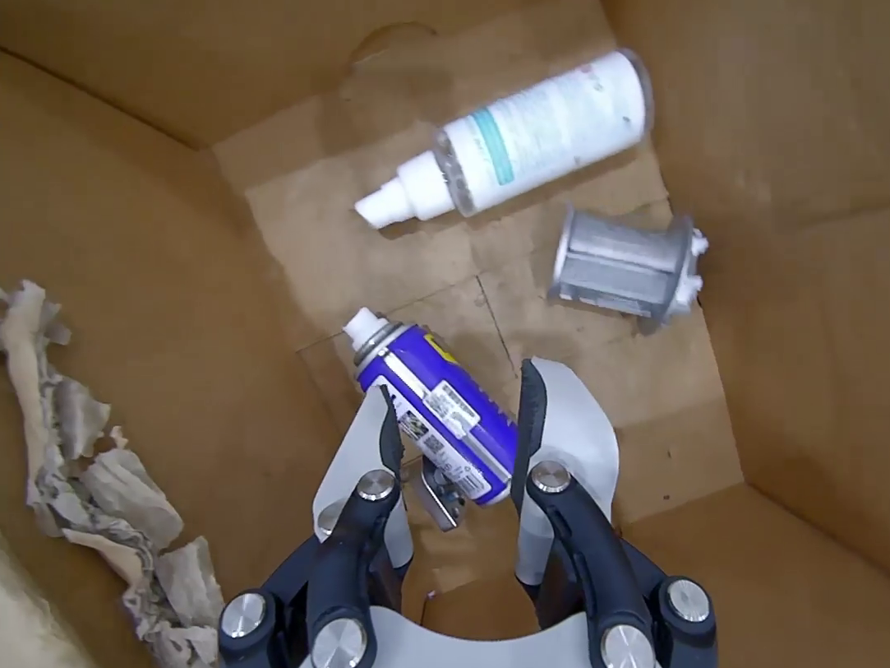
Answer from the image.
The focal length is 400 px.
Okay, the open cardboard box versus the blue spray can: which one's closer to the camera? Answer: open cardboard box
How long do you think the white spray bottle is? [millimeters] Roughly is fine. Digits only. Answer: 144
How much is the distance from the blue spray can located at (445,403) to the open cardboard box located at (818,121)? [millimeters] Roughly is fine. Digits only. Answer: 166
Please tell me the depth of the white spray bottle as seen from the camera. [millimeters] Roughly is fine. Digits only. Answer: 167
